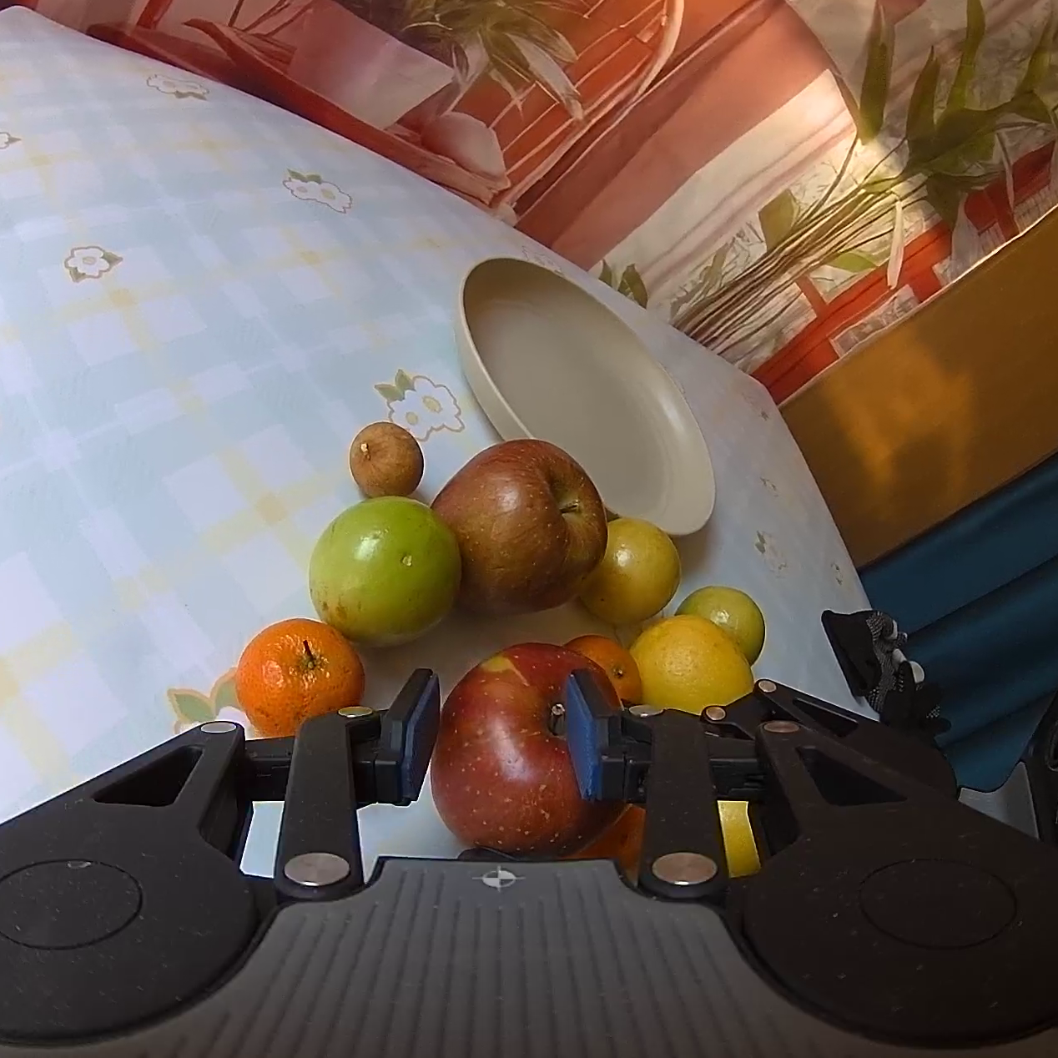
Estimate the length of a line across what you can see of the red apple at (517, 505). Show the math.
Real span ≈ 5.7 cm
Endpoints: (500, 444), (547, 609)
Span in pixels = √((547 − 500)² + (609 − 444)²) = 172 px
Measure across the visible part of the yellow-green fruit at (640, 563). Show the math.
Real span ≈ 4.5 cm
Endpoints: (615, 624), (655, 527)
Span in pixels = √((655 − 615)² + (624 − 527)²) = 105 px
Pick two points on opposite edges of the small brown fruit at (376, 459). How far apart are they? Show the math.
Real span ≈ 2.7 cm
Endpoints: (349, 461), (422, 457)
Span in pixels = √((422 − 349)² + (461 − 457)²) = 73 px
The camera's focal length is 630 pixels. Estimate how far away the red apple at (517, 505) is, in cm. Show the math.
Distance = focal length × real span ÷ span in pixels = 630 × 5.7 ÷ 172 = 20.9 cm
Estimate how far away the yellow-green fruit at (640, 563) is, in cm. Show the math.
Distance = focal length × real span ÷ span in pixels = 630 × 4.5 ÷ 105 = 27.0 cm
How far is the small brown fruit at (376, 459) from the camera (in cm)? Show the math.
Distance = focal length × real span ÷ span in pixels = 630 × 2.7 ÷ 73 = 23.3 cm
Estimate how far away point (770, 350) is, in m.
0.749
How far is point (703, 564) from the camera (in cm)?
37.2
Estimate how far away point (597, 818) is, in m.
0.140
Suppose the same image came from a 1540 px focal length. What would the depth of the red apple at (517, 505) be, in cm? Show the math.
Distance = focal length × real span ÷ span in pixels = 1540 × 5.7 ÷ 172 = 51.0 cm
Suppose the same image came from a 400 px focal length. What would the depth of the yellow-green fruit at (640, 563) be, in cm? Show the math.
Distance = focal length × real span ÷ span in pixels = 400 × 4.5 ÷ 105 = 17.1 cm
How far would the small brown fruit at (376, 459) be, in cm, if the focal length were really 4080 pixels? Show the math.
Distance = focal length × real span ÷ span in pixels = 4080 × 2.7 ÷ 73 = 150.9 cm
